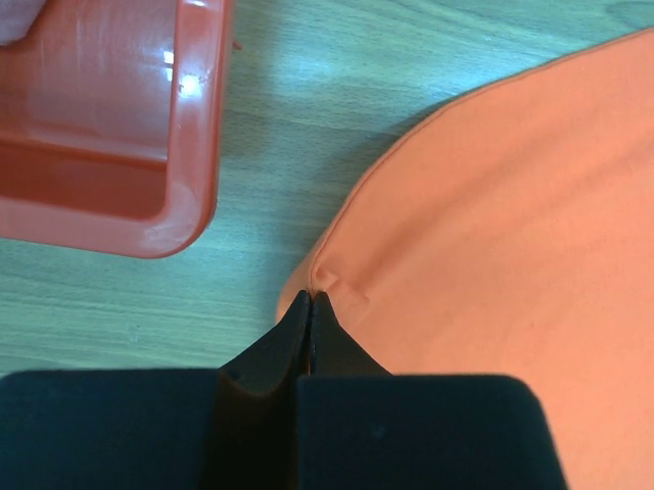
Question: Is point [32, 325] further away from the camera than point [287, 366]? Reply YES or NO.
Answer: YES

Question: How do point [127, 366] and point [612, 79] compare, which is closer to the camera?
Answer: point [612, 79]

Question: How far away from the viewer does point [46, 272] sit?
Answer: about 8.3 inches

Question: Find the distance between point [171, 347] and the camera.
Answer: about 9.0 inches

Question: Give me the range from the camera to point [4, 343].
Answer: about 8.7 inches

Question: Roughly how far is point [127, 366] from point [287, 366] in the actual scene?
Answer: about 7.5 inches

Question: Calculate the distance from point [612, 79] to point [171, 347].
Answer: about 10.6 inches

